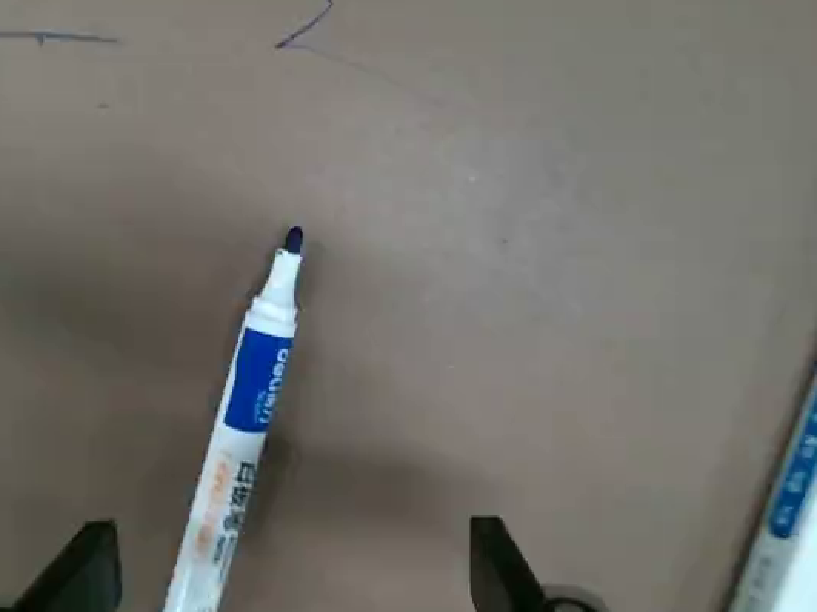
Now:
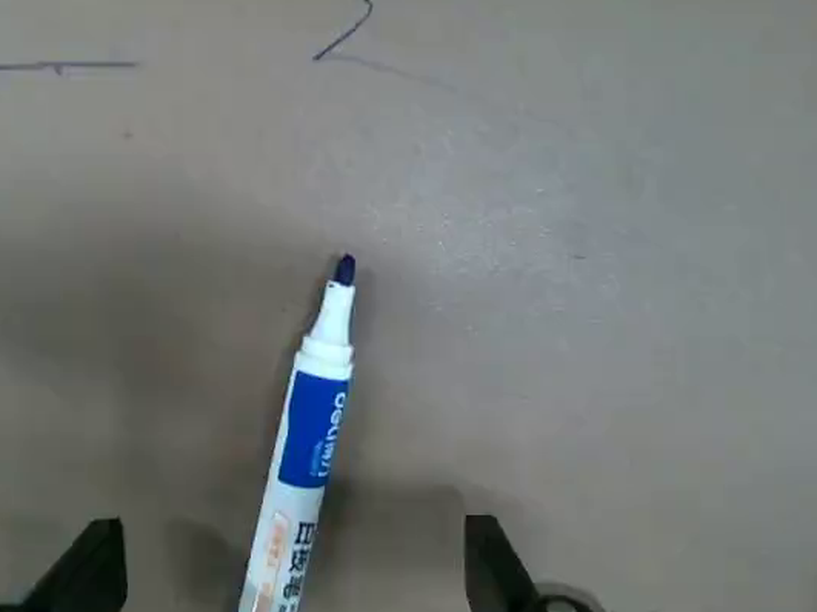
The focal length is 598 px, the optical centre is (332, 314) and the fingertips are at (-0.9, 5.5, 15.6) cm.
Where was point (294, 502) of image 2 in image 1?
[237, 445]
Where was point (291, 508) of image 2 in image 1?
[234, 449]
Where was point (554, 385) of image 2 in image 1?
[479, 358]
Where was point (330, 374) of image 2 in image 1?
[275, 332]
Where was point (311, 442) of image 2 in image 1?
[255, 391]
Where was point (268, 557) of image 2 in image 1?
[211, 492]
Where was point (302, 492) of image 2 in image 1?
[245, 436]
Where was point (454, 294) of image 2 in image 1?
[393, 272]
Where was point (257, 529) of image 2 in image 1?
[203, 469]
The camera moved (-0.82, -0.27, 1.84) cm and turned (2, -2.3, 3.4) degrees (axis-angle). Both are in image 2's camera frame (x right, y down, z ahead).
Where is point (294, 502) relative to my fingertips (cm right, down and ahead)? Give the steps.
In image 1: (237, 445)
Lens distortion: small
With the camera's turn undone = (237, 445) rotated by (-2, 2.3, -3.4) degrees = (269, 471)
Disparity in y = 471 − 502 = -31 px
Pixels from centre = 471 − 314 = 157 px
Depth = (focal length × move down − pixels from centre × move ahead) / disparity = (598 × (-0.27) − 157 × 1.84) / (-31) = (-161.46 − 288.88) / (-31) = -450.34 / (-31) = 14.5 cm
Right of the camera = (x − centre x) × depth / focal length = (294 − 332) × 14.5 / 598 = -0.9 cm
Down from the camera = (y − centre y) × depth / focal length = (502 − 314) × 14.5 / 598 = 4.6 cm
From the fingertips = (right, down, depth) − fingertips = (-0.9, 4.6, 14.5) − (-0.9, 5.5, 15.6) = (0.0, -0.9, -1.1) cm
If I closed now, would that point be between the fingertips? yes
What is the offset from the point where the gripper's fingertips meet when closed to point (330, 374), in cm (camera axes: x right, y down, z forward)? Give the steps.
In image 1: (275, 332)
Lens distortion: small
With the camera's turn undone = (275, 332) rotated by (-2, 2.3, -3.4) degrees = (301, 355)
Disparity in x = 301 − 330 = -29 px
Pixels from centre = 301 − 332 = -31 px
Depth = (focal length × move right − pixels from centre × move ahead) / disparity = (598 × (-0.82) − (-31) × 1.84) / (-29) = (-490.36 − (-57.04)) / (-29) = -433.32 / (-29) = 14.9 cm
Right of the camera = (x − centre x) × depth / focal length = (330 − 332) × 14.9 / 598 = 0.0 cm
Down from the camera = (y − centre y) × depth / focal length = (374 − 314) × 14.9 / 598 = 1.5 cm
From the fingertips = (right, down, depth) − fingertips = (0.0, 1.5, 14.9) − (-0.9, 5.5, 15.6) = (0.9, -4.0, -0.7) cm
If I closed now, would that point be between the fingertips? no
